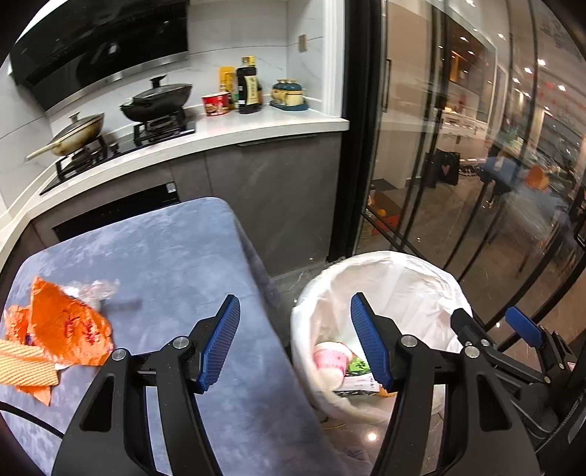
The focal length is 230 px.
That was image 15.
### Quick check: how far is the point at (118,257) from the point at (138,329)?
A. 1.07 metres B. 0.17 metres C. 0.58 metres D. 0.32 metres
B

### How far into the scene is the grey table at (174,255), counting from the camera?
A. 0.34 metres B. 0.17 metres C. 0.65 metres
A

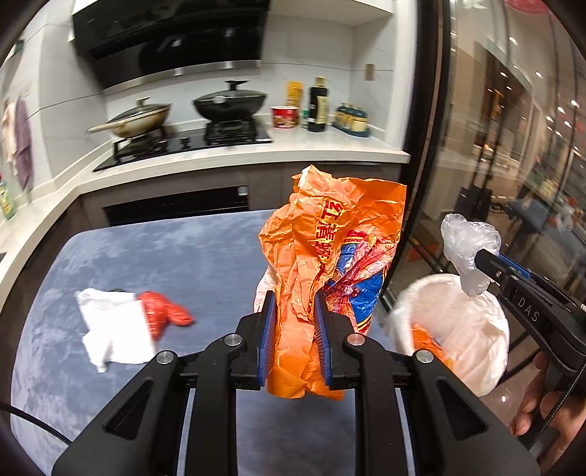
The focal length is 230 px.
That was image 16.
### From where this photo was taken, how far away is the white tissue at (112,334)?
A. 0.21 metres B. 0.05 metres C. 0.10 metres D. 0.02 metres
A

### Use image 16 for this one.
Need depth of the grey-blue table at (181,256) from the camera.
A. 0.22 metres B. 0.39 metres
B

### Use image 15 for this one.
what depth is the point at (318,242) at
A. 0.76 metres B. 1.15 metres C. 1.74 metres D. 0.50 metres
B

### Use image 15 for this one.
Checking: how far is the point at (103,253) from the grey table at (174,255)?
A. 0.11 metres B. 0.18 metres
B

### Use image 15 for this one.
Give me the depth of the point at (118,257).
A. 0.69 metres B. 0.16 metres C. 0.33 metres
C

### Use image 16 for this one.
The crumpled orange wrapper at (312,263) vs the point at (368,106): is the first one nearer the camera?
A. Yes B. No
A

